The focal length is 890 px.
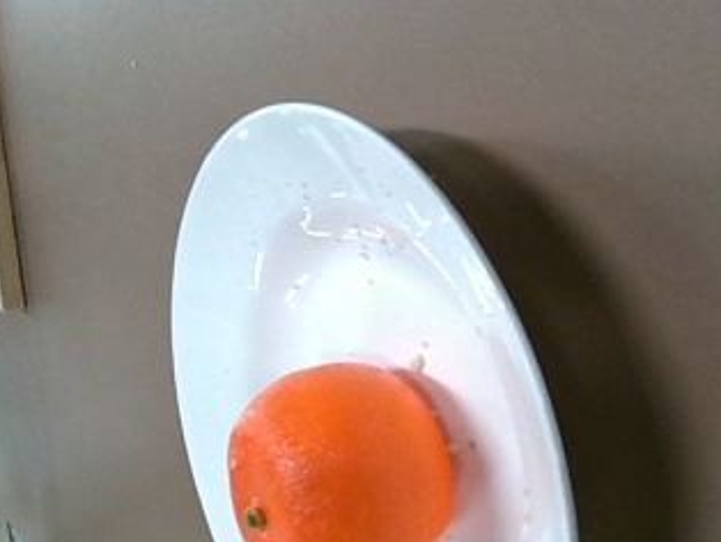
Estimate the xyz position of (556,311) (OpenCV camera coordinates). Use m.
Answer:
(0.054, 0.011, 0.240)

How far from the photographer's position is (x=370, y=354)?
0.309m

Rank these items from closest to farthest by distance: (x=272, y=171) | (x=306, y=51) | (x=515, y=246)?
1. (x=515, y=246)
2. (x=272, y=171)
3. (x=306, y=51)

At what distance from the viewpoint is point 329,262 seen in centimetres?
31.5

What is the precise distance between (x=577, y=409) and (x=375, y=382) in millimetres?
64

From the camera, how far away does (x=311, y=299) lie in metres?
0.330

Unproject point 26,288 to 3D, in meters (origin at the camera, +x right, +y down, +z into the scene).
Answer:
(-0.244, 0.014, 0.690)

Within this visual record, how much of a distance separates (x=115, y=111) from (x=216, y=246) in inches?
6.79

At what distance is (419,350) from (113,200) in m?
0.277

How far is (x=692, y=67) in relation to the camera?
194mm

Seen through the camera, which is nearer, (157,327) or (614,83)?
(614,83)

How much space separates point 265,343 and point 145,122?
15.7 cm

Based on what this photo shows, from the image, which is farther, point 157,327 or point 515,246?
point 157,327

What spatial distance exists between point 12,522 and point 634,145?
844 mm

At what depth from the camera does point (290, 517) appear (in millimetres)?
253

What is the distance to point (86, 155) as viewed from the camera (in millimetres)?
534

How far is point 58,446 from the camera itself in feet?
2.287

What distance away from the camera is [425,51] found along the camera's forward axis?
0.889 ft

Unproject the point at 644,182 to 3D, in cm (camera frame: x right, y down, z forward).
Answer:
(6.8, -2.1, 20.9)

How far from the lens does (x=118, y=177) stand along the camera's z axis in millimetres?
495

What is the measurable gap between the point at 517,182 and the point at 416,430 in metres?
0.079

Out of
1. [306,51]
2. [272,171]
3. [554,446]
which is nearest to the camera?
[554,446]

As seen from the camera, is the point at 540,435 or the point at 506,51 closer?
the point at 540,435
